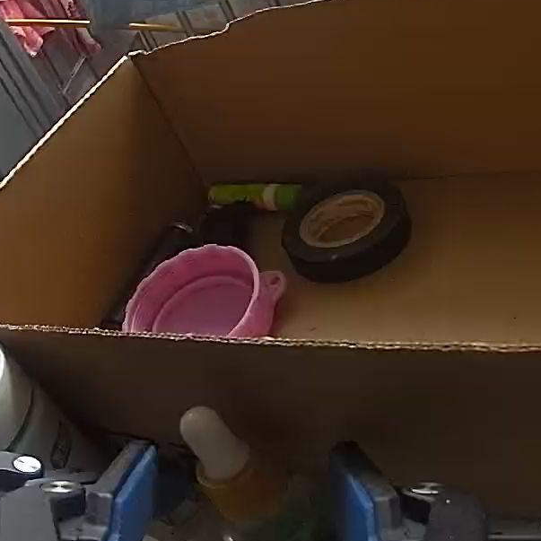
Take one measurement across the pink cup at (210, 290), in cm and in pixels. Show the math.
Actual span ≈ 8.2 cm
Endpoints: (137, 286), (284, 296)
Span in the image = √((284 − 137)² + (296 − 286)²) = 147 px
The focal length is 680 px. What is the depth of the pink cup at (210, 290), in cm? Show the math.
Distance from the camera = focal length × actual span ÷ span in the image = 680 × 8.2 ÷ 147 = 37.9 cm
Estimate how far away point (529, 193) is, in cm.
34.9
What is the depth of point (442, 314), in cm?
31.6
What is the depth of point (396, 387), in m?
0.146
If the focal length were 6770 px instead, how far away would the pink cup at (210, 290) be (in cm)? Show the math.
Distance from the camera = focal length × actual span ÷ span in the image = 6770 × 8.2 ÷ 147 = 377.6 cm
